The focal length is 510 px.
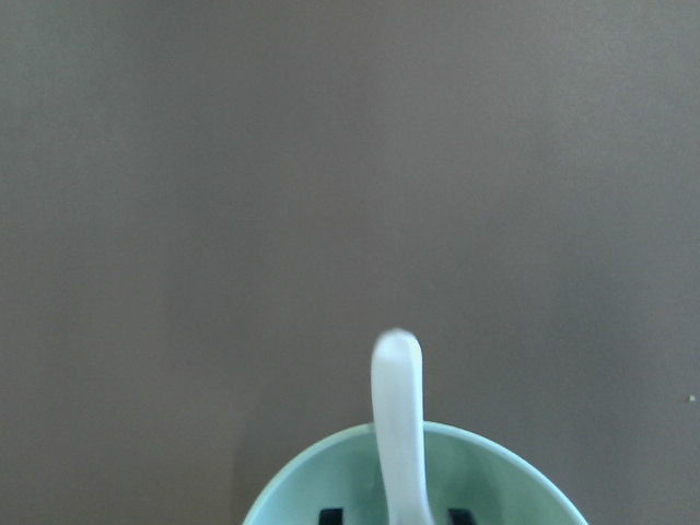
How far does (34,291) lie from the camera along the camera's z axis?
285 millimetres

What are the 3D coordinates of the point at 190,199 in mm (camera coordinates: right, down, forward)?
(-87, -33, 275)

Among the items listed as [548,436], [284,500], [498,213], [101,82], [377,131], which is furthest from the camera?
[101,82]

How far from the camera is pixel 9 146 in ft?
1.011

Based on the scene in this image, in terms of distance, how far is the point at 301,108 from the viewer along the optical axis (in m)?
0.271

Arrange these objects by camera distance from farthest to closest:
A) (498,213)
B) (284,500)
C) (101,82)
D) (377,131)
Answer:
(101,82)
(377,131)
(498,213)
(284,500)

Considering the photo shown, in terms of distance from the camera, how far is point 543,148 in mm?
240

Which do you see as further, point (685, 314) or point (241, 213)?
point (241, 213)

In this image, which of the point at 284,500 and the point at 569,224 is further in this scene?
the point at 569,224

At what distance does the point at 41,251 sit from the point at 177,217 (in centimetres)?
8.7

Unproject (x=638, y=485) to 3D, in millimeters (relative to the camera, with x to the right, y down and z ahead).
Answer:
(118, 92, 207)

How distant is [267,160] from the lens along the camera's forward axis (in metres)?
0.270

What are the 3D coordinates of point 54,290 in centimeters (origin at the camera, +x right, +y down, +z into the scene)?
(-16.6, 1.7, 28.2)

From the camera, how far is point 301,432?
0.240m

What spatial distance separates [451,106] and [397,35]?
0.051 m

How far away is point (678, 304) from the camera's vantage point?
0.216 m

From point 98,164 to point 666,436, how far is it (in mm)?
316

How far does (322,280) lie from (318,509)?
0.335 ft

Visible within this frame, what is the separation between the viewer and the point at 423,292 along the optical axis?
0.240m

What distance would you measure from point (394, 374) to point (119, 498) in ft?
0.500

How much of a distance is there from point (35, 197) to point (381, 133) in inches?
8.13

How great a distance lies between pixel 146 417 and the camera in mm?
257

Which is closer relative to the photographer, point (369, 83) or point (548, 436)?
point (548, 436)
